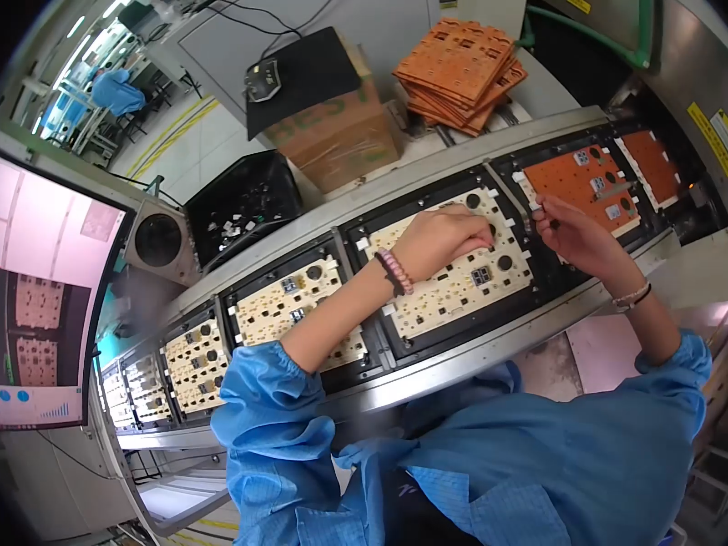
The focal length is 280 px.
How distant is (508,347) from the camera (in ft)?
1.096

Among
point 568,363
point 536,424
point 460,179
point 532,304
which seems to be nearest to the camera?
point 536,424

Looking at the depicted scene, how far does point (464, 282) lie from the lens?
1.236 ft

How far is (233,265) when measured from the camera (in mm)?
483

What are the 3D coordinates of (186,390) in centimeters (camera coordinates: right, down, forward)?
(-40.4, 25.4, 49.0)

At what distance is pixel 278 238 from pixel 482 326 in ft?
1.154

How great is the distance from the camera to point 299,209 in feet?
1.534

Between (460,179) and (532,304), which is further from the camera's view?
(460,179)

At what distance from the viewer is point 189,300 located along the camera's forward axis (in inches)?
20.09

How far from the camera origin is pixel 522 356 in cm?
95.1

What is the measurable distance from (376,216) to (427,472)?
1.149 feet

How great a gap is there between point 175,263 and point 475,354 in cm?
60.6

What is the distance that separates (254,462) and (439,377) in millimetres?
264

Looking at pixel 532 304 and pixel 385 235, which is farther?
pixel 385 235

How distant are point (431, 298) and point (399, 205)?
14.7cm

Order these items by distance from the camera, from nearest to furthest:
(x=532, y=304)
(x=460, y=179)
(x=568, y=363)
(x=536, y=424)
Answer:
(x=536, y=424)
(x=532, y=304)
(x=460, y=179)
(x=568, y=363)

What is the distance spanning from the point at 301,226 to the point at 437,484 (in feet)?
1.331

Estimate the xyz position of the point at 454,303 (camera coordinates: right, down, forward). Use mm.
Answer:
(127, 42, 376)

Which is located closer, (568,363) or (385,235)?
(385,235)

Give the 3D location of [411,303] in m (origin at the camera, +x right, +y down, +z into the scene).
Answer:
(0.067, 0.043, 0.391)

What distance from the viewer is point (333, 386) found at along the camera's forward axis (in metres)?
0.400

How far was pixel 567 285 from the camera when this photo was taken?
32.3 centimetres

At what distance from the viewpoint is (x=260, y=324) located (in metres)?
0.457
